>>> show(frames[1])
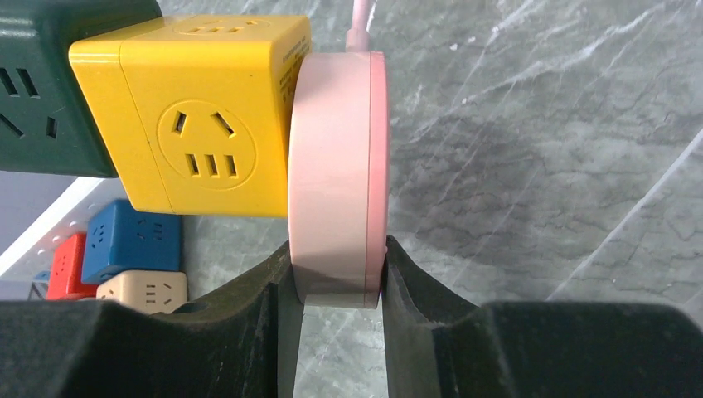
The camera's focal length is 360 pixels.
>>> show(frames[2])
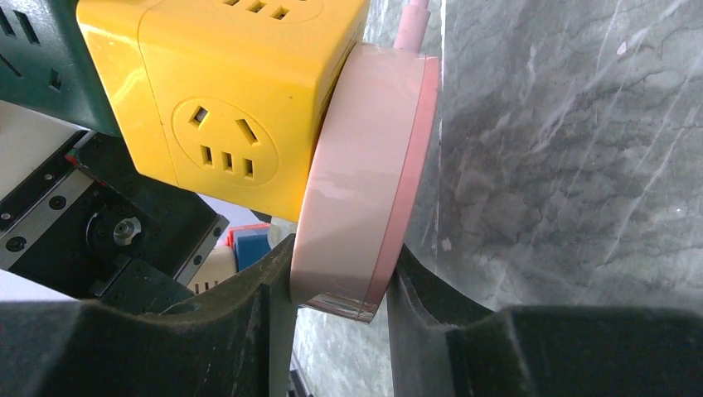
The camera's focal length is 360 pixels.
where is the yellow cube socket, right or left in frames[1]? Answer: left
